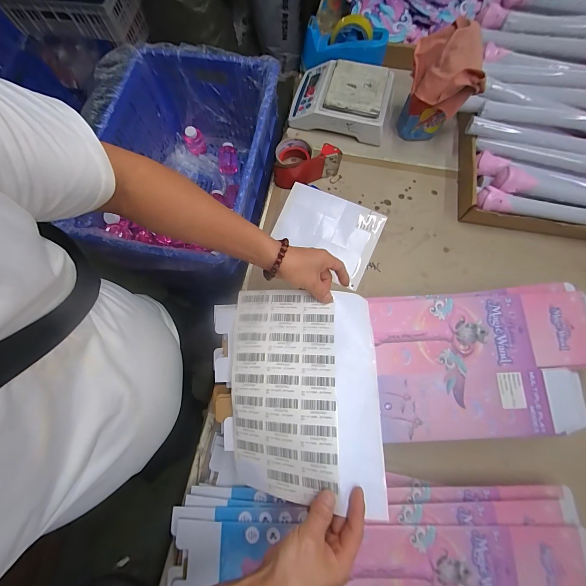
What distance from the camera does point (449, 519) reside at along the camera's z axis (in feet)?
1.449

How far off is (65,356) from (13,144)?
166 mm

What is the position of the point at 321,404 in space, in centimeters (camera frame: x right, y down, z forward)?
(3.6, 14.6, 38.5)

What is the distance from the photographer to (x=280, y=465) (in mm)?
378

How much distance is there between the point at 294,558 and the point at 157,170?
45.0cm

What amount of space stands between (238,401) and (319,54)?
81.5 cm

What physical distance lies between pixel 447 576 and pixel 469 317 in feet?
1.188

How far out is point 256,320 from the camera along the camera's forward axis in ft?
1.413

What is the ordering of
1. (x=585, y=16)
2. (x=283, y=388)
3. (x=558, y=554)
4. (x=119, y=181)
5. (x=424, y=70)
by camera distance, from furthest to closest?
(x=585, y=16) > (x=424, y=70) > (x=558, y=554) > (x=283, y=388) > (x=119, y=181)

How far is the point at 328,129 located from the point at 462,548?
80.3cm

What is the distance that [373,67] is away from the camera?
0.643 m

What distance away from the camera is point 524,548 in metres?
0.438

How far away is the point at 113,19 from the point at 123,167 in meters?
1.833

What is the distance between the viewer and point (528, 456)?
527mm

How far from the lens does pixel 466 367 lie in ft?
1.442

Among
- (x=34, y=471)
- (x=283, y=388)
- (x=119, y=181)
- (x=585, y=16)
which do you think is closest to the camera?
(x=34, y=471)

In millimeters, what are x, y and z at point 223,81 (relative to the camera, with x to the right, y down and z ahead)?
(-176, -529, 665)

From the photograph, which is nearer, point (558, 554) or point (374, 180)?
point (558, 554)

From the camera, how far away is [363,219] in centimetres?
58.4

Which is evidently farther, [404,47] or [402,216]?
[404,47]

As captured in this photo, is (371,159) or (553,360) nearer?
(553,360)

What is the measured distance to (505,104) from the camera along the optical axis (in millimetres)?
585

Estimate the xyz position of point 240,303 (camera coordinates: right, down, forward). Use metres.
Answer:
(-0.087, 0.014, 0.450)
